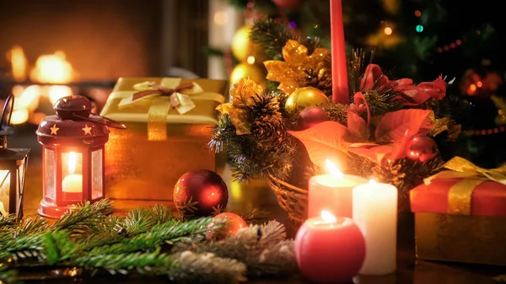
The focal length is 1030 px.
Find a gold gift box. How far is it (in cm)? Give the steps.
Position in the image: (158, 138)
Edge pixels: (107, 195), (210, 81)
Size in pixels = sqrt((210 - 107)^2 + (195 - 81)^2) = 154 px
Physical size ≈ 22.7 cm
Distance from the camera = focal length * physical size / size in pixels = 1030 * 22.7 / 154 = 151.8 cm
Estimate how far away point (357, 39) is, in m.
1.980
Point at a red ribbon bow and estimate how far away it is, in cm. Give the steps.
Position in the image: (402, 87)
Edge pixels: (361, 79), (444, 94)
Size in pixels = sqrt((444 - 361)^2 + (94 - 79)^2) = 84 px
Physical size ≈ 11.5 cm
Distance from the camera = focal length * physical size / size in pixels = 1030 * 11.5 / 84 = 141.0 cm
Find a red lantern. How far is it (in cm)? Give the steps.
Position in the image: (72, 155)
Edge pixels: (60, 217), (81, 96)
Size in pixels = sqrt((81 - 60)^2 + (217 - 96)^2) = 123 px
Physical size ≈ 16.9 cm
Distance from the camera = focal length * physical size / size in pixels = 1030 * 16.9 / 123 = 141.5 cm
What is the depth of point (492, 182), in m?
1.268
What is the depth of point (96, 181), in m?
1.463
